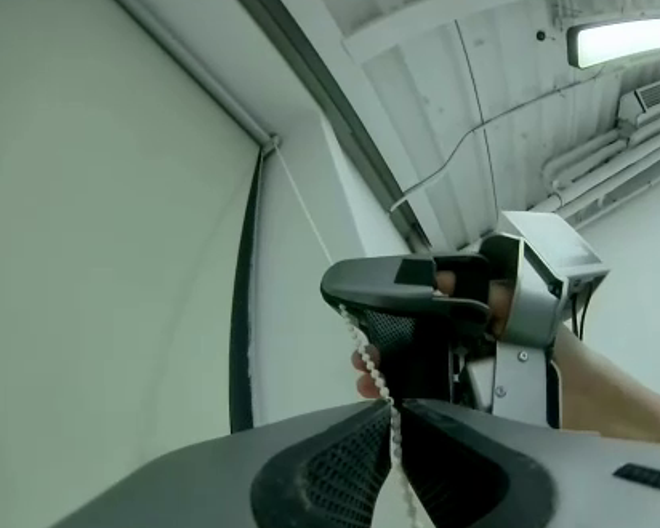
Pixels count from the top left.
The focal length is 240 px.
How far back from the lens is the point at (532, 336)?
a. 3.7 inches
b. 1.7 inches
a
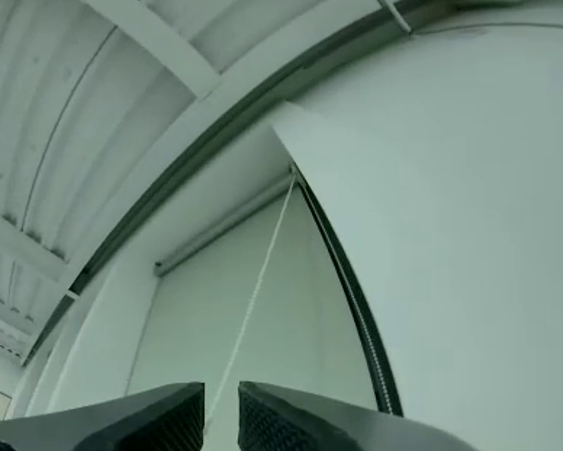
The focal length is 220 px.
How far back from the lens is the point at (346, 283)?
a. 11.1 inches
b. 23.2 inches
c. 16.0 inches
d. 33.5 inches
c
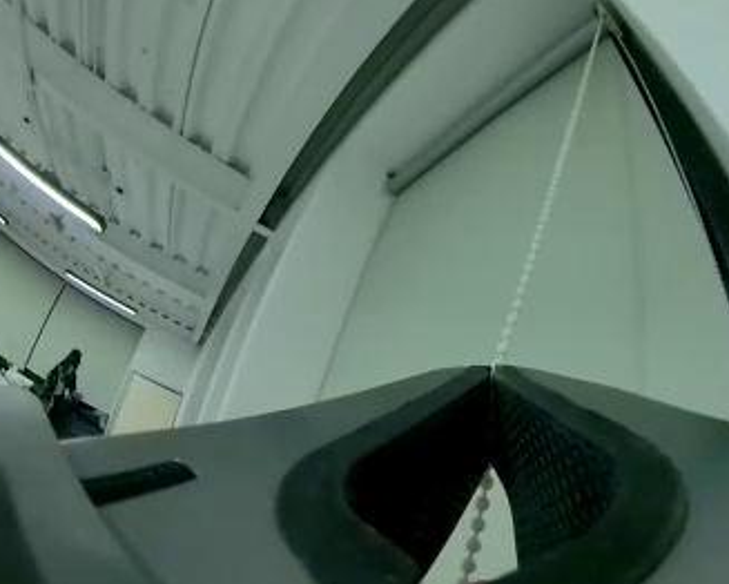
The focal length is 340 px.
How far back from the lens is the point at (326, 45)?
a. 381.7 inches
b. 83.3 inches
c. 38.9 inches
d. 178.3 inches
c
